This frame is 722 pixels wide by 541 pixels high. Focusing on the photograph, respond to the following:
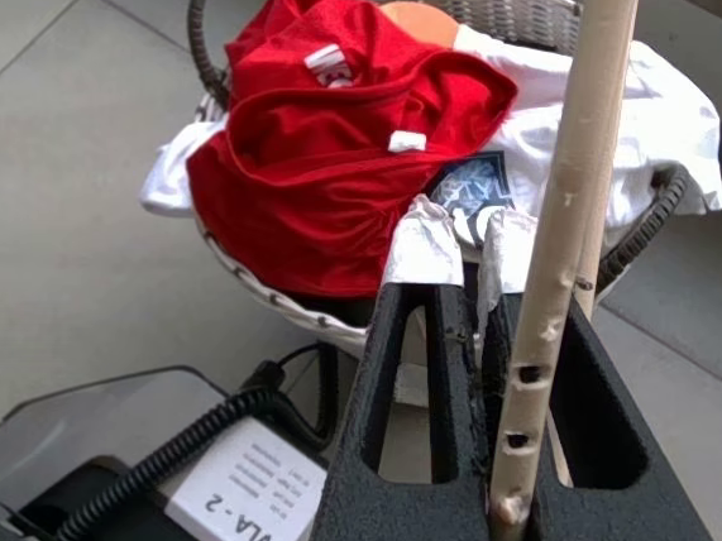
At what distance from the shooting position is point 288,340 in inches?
37.66

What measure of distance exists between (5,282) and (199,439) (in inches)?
19.19

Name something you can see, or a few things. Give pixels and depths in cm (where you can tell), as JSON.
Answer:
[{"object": "garment", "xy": [333, 148], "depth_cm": 57.7}, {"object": "hanger", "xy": [565, 200]}]

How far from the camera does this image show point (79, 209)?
3.437ft

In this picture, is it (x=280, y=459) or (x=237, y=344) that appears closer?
(x=280, y=459)

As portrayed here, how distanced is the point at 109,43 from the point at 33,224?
0.912 feet

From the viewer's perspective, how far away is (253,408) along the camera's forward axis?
2.196ft

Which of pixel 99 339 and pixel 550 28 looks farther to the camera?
pixel 99 339

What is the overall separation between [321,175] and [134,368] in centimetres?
48.7

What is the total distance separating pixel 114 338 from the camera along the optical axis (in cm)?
97.8

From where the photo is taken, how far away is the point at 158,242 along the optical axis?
3.347ft

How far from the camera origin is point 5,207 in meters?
1.06

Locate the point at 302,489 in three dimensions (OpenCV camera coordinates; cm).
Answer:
(-4.5, 16.9, 64.5)

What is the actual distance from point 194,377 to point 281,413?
79 millimetres

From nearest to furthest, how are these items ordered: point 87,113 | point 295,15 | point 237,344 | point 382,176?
point 382,176
point 295,15
point 237,344
point 87,113

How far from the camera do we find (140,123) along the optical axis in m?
1.09

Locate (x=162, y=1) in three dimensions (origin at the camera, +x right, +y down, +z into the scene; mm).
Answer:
(-276, -375, 1159)

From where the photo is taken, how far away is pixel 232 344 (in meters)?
0.96
